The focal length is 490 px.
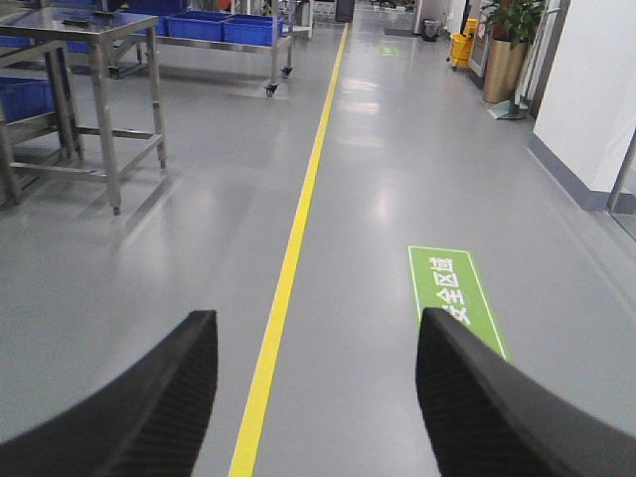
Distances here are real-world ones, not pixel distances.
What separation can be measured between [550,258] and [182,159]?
79.41 inches

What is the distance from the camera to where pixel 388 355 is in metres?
1.570

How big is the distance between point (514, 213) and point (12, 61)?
2450mm

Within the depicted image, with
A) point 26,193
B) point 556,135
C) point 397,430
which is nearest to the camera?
point 397,430

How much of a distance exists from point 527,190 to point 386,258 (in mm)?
1241

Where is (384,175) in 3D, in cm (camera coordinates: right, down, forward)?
(38.8, -28.0, 290.2)

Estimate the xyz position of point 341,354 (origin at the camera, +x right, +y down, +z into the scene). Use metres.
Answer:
(0.073, 0.416, 1.558)

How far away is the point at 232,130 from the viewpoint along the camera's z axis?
3.393 meters

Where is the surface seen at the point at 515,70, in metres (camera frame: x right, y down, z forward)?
(1.754, -1.364, 4.418)

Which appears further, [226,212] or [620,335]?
[226,212]

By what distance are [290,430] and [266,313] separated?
483mm

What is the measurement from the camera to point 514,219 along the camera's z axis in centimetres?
251.1

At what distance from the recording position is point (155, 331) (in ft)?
5.186

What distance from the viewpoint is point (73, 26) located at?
6.503ft

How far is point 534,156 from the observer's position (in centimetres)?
336.3

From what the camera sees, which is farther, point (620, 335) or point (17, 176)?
point (17, 176)

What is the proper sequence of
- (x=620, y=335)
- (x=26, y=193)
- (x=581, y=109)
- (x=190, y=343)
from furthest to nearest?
(x=581, y=109) > (x=26, y=193) > (x=620, y=335) > (x=190, y=343)

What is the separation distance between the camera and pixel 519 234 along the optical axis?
2375 millimetres

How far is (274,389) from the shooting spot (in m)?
1.411

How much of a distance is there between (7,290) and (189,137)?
171.2 cm

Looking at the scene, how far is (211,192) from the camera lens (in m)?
2.525

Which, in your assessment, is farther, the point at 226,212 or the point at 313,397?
the point at 226,212

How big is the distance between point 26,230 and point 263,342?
47.68 inches
